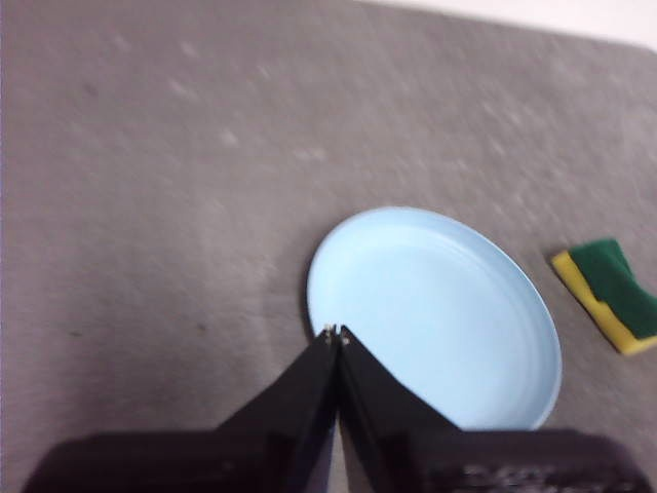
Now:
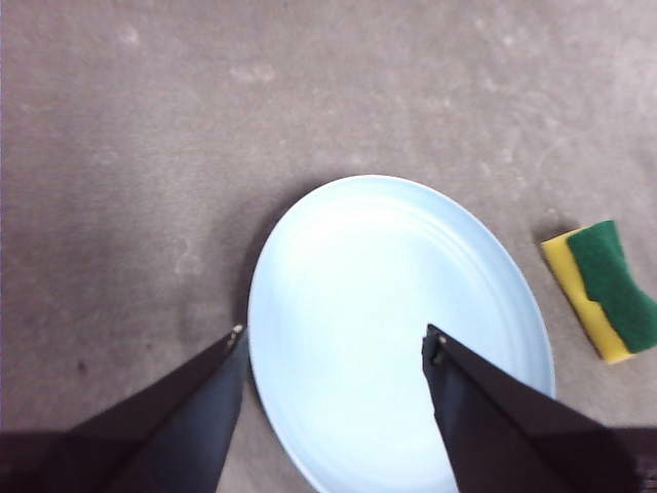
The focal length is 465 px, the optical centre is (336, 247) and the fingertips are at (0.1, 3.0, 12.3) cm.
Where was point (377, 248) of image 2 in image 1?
[405, 262]
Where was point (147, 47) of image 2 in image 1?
[239, 143]
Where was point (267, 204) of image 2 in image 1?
[320, 232]
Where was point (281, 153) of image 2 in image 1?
[331, 202]
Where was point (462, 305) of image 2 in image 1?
[480, 305]
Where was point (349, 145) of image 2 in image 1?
[382, 195]
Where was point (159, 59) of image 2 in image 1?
[247, 149]
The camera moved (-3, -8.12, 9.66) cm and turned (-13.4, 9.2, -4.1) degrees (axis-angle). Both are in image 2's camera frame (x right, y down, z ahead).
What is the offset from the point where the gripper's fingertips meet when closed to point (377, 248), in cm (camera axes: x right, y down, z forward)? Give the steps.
In image 1: (405, 262)
Lens distortion: small
Corrected for the turn = (405, 262) rotated by (13.4, -9.2, 4.1) degrees = (333, 155)
Disparity in y = 155 - 248 = -93 px
Pixels from centre = 155 - 247 = -92 px
Depth = (focal length * move down - pixels from centre * move ahead) / disparity = (465 * (-8.12) - (-92) * 9.66) / (-93) = (-3775.8 - (-888.72)) / (-93) = -2887.08 / (-93) = 31.0 cm
Right of the camera = (x - centre x) * depth / focal length = (377 - 336) * 31.0 / 465 = 2.7 cm
Down from the camera = (y - centre y) * depth / focal length = (248 - 247) * 31.0 / 465 = 0.1 cm
Offset = (right, down, depth) - fingertips = (2.7, 0.1, 31.0) - (0.1, 3.0, 12.3) = (2.6, -2.9, 18.7) cm
Between the fingers? no
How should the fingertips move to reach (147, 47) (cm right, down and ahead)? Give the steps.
In image 1: (239, 143)
Lens distortion: small
Corrected for the turn = (239, 143) rotated by (13.4, -9.2, 4.1) degrees = (158, 0)
Disparity in y = 0 - 47 = -47 px
Pixels from centre = 0 - 247 = -247 px
Depth = (focal length * move down - pixels from centre * move ahead) / disparity = (465 * (-8.12) - (-247) * 9.66) / (-47) = (-3775.8 - (-2386.02)) / (-47) = -1389.78 / (-47) = 29.6 cm
Right of the camera = (x - centre x) * depth / focal length = (147 - 336) * 29.6 / 465 = -12.0 cm
Down from the camera = (y - centre y) * depth / focal length = (47 - 247) * 29.6 / 465 = -12.7 cm
Offset = (right, down, depth) - fingertips = (-12.0, -12.7, 29.6) - (0.1, 3.0, 12.3) = (-12.1, -15.7, 17.3) cm
Between the fingers? no
